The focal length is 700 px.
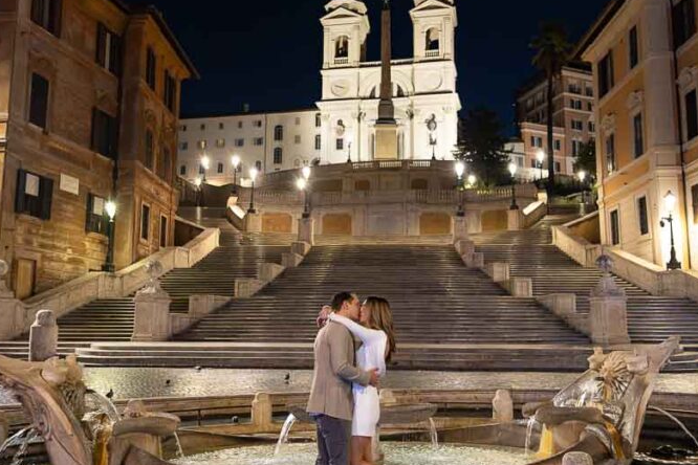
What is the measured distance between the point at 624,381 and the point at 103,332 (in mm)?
18739

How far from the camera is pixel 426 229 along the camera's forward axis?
1845 inches

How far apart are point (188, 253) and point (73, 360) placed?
25550mm

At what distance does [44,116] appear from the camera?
93.5ft

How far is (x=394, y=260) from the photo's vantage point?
3135cm

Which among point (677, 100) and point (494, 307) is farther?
point (677, 100)

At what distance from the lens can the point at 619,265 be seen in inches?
1116

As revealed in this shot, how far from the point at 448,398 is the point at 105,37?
27832mm

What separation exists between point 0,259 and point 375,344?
23.5 m

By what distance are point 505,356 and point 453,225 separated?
27417mm

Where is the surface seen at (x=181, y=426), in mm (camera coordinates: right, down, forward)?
(-2281, 2655, 9652)

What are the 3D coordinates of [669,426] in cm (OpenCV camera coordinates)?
(452, 274, 987)

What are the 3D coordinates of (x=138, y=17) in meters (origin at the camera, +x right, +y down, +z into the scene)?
(-10.20, -10.47, 34.14)

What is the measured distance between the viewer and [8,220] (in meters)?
25.8

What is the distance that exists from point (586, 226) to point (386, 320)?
37.4m

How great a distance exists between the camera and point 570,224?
40.4m

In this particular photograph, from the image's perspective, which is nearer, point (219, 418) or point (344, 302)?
point (344, 302)

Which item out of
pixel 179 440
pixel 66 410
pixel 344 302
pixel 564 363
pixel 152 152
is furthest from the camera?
pixel 152 152

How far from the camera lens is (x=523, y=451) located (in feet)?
27.7

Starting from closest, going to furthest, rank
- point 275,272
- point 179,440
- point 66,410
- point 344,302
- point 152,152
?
point 344,302, point 66,410, point 179,440, point 275,272, point 152,152

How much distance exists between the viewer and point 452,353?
59.3 ft

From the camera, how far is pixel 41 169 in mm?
27942
